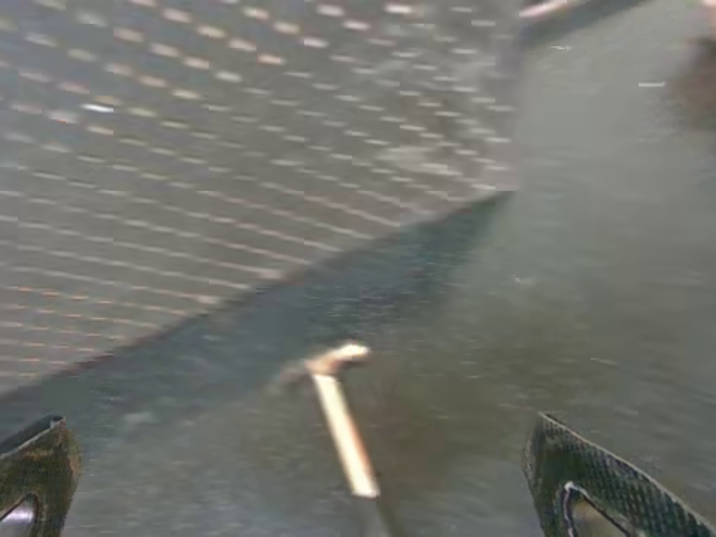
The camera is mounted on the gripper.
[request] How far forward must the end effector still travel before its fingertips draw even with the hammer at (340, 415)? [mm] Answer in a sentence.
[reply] In the gripper's forward direction, the gap from the tips to the hammer at (340, 415) measures 171 mm.
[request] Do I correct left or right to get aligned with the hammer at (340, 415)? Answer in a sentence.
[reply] Relative to the end effector, the hammer at (340, 415) falls on the right.
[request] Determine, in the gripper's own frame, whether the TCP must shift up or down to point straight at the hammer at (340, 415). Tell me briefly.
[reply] Move down.
